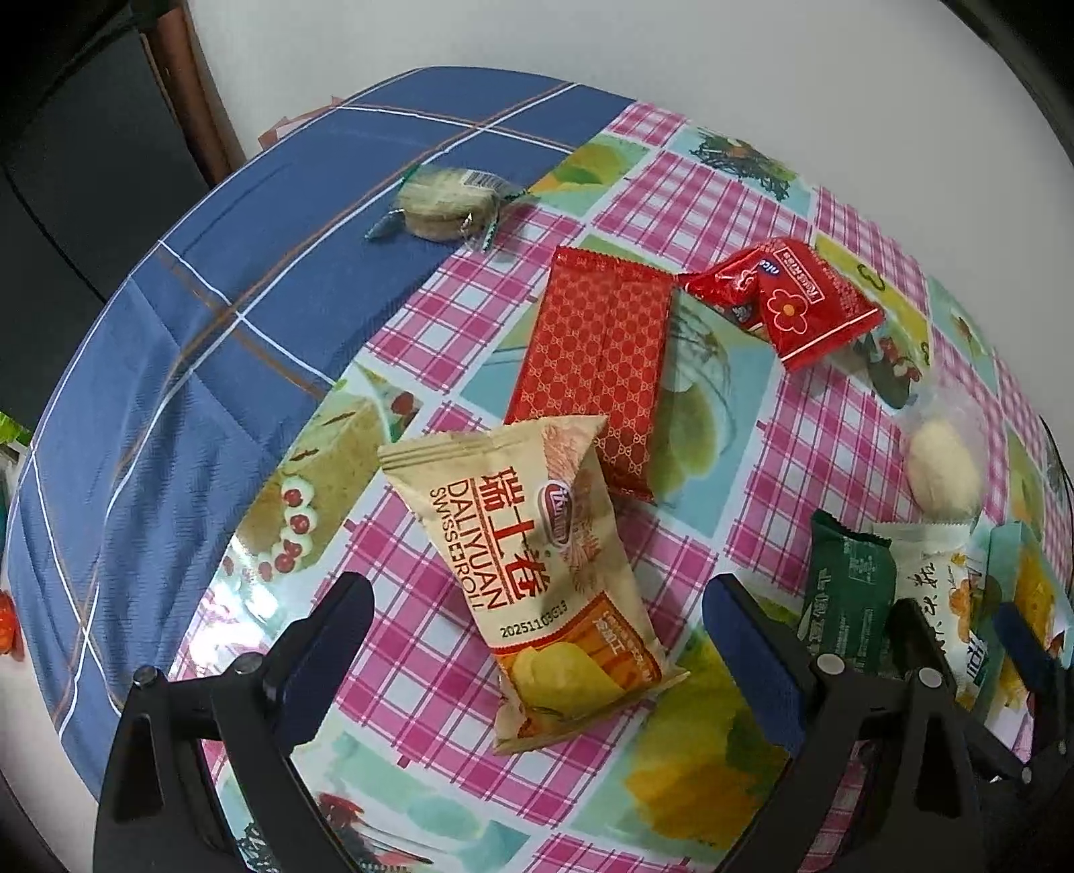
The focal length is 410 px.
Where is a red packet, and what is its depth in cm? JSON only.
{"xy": [595, 356], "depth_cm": 15.5}
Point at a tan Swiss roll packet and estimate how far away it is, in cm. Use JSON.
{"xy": [512, 504], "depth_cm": 10.0}
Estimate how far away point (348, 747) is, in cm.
11.3
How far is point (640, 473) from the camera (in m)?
0.140
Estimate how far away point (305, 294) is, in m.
0.176
